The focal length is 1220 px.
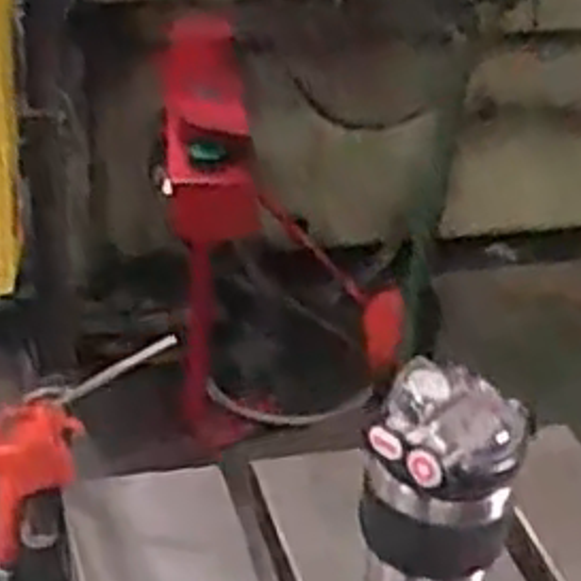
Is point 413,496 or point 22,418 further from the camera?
point 22,418

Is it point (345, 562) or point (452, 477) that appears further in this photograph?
point (345, 562)

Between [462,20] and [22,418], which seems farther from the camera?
[462,20]

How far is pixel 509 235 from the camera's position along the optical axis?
8.293 ft

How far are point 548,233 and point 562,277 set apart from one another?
0.12m

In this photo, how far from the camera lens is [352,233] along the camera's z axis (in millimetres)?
2216

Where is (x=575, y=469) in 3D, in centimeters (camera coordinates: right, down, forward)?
(19.8, 12.4, 85.3)

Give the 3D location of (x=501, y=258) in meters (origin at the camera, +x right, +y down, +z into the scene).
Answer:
(0.446, -0.067, 2.618)

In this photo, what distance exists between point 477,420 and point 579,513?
0.19 meters

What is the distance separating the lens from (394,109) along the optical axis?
1.90 meters

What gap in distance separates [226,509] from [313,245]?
58.70 inches

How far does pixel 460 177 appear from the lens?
233.3cm

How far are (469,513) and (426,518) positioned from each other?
0.081 feet

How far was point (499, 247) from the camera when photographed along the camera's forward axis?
8.540 ft

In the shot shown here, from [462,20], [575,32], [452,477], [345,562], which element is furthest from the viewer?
[575,32]

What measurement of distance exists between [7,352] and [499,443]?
5.167 ft

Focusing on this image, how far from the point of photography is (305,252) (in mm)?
2249

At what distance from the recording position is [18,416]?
2.672 feet

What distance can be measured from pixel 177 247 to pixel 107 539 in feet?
4.76

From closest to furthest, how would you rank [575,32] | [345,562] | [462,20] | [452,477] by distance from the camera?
1. [452,477]
2. [345,562]
3. [462,20]
4. [575,32]

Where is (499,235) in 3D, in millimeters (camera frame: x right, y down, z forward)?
(423, -112, 2509)

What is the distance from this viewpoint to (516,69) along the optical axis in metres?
2.06

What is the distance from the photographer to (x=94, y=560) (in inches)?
30.74
